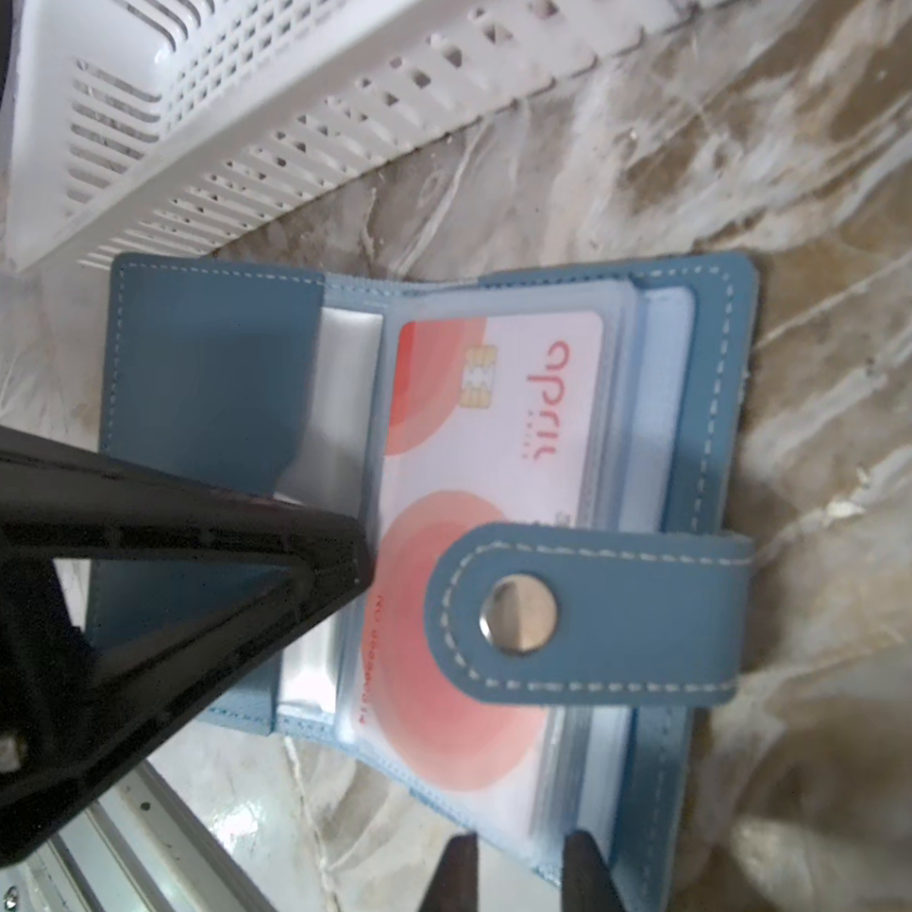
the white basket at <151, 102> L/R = Left.
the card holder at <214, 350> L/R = Left.
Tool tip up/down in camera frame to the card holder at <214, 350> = Up.
